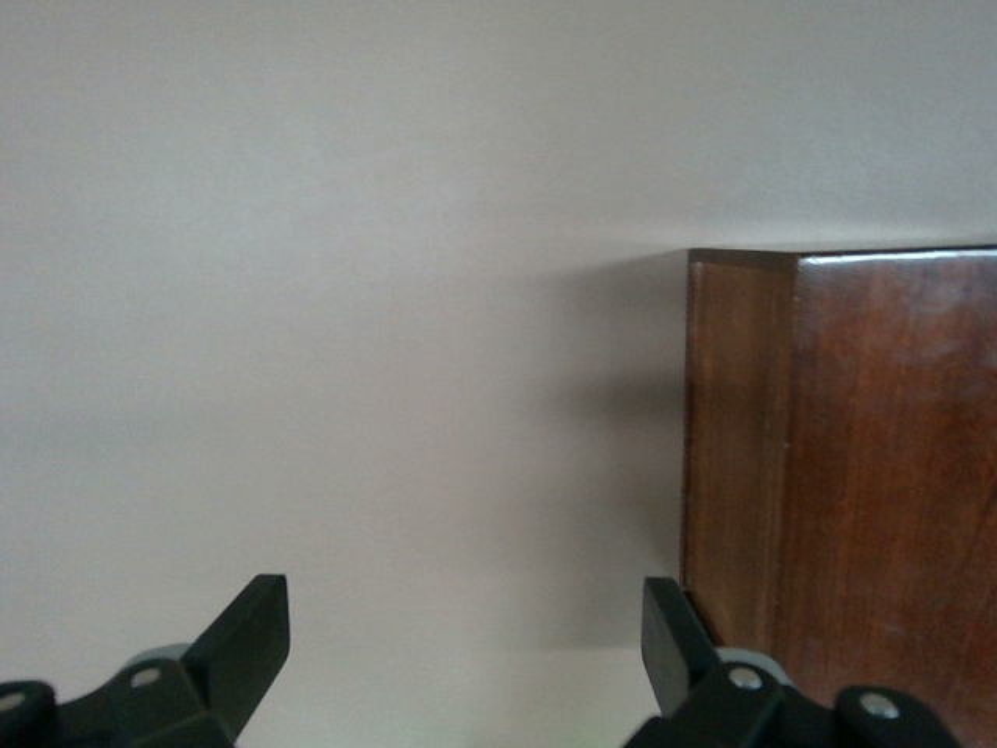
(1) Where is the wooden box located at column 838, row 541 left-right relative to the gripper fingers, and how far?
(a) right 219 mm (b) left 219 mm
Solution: (a)
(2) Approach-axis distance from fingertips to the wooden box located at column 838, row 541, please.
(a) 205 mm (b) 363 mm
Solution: (a)
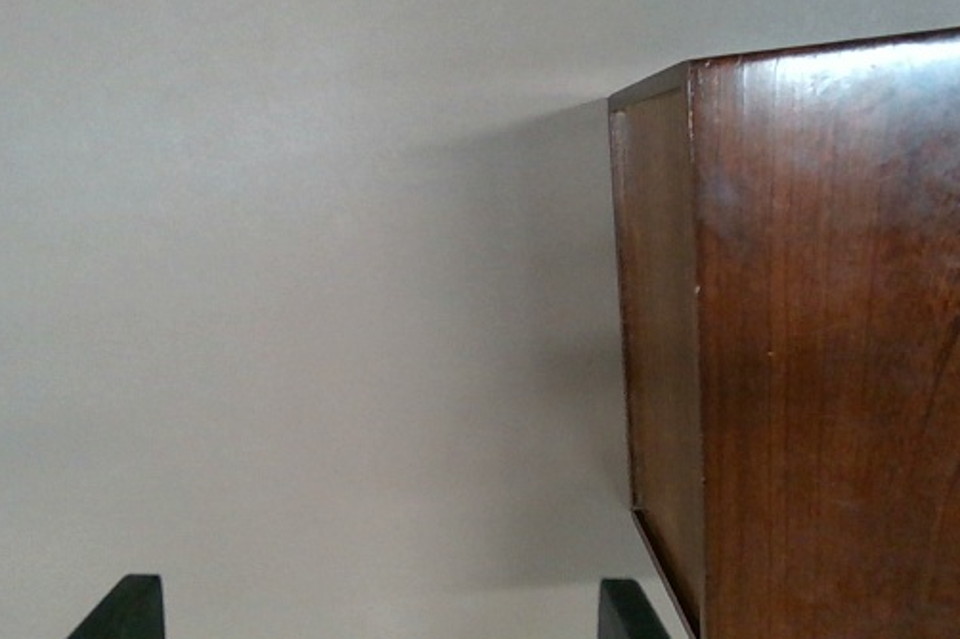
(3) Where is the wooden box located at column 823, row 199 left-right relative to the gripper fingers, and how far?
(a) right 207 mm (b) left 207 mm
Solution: (a)
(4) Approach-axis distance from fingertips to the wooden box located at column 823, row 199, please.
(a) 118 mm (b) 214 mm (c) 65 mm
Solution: (b)
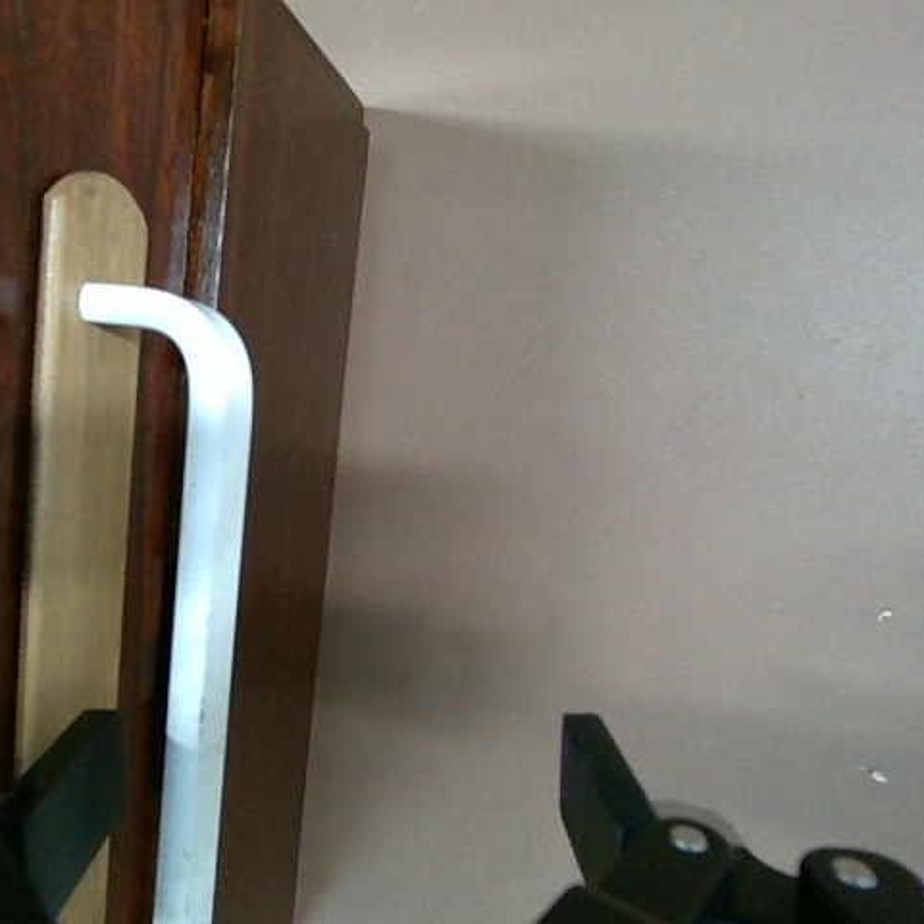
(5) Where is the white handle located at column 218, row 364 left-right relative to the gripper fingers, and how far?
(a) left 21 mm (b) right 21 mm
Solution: (a)
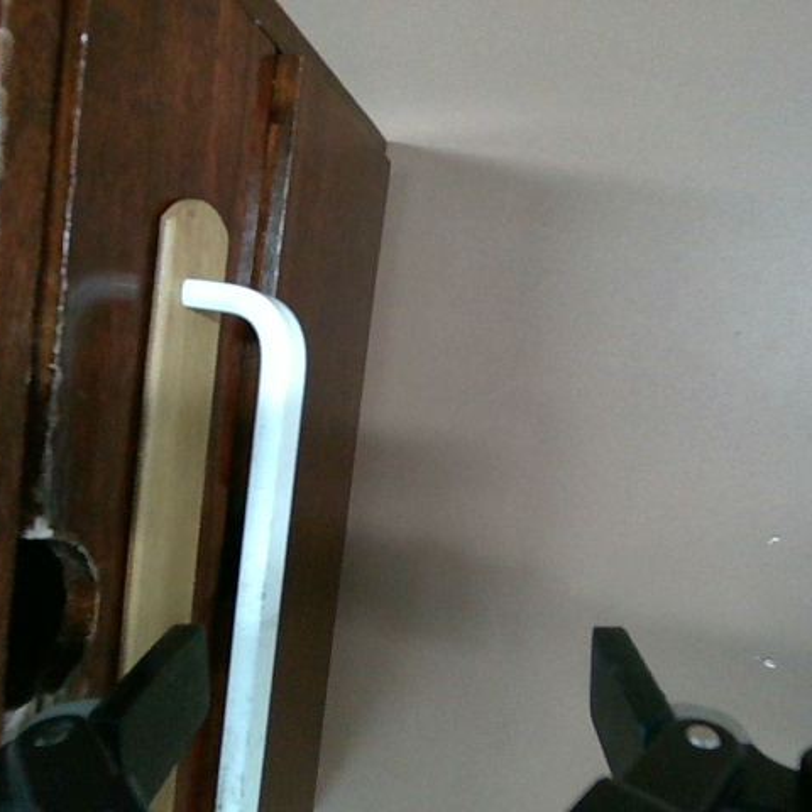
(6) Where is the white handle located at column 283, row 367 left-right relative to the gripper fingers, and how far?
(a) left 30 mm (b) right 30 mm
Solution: (a)
